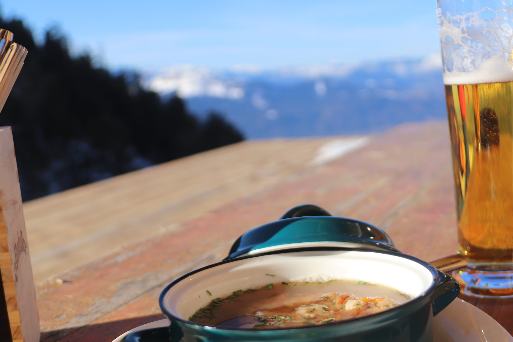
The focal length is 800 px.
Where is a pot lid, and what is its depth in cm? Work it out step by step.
Location: (310, 233)
Opposite edges: (238, 238), (382, 230)
Size in the image = √((382 − 238)² + (238 − 230)²) = 144 px
True size ≈ 9.4 cm
Distance from the camera = focal length × true size ÷ size in the image = 800 × 9.4 ÷ 144 = 52.2 cm
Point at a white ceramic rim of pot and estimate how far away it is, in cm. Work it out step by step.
Location: (291, 271)
Opposite edges: (161, 292), (431, 267)
Size in the image = √((431 − 161)² + (292 − 267)²) = 271 px
True size ≈ 16.3 cm
Distance from the camera = focal length × true size ÷ size in the image = 800 × 16.3 ÷ 271 = 48.1 cm
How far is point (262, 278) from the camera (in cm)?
49.8
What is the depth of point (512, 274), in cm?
58.5
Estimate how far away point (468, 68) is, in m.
0.562
